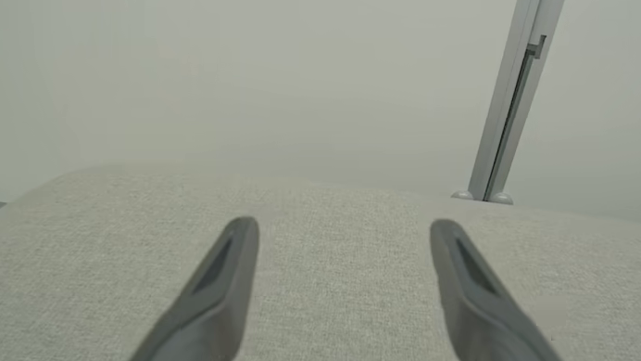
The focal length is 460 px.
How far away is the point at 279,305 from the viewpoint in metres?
0.292

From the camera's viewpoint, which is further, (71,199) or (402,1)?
(402,1)

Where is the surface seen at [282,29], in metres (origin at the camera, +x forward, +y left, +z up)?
(0.734, 0.059, 0.239)

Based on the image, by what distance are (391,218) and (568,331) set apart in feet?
0.582

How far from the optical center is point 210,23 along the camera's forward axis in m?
0.751

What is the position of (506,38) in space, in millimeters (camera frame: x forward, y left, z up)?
(677, -283, 217)

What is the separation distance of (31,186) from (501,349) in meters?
1.091

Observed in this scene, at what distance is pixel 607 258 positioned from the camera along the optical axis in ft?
1.211

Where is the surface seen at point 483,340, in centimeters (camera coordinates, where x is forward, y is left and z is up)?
(7.2, -2.7, -2.6)

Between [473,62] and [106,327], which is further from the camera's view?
[473,62]

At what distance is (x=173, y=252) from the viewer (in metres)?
0.343

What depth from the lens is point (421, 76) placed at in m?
0.723

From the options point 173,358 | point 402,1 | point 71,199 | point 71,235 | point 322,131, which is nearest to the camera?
point 173,358

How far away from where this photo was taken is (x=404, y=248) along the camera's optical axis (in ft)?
1.200

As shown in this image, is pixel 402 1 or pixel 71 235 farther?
pixel 402 1

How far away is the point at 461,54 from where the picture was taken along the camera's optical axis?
0.698 meters

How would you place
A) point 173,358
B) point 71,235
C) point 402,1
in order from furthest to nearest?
point 402,1, point 71,235, point 173,358

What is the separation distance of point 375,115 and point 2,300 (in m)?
0.582

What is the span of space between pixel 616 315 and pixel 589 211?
55.2 cm

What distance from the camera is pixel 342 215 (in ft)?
1.366

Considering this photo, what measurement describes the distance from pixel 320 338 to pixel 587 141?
26.13 inches

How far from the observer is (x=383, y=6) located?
0.690 meters

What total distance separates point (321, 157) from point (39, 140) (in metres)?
0.558
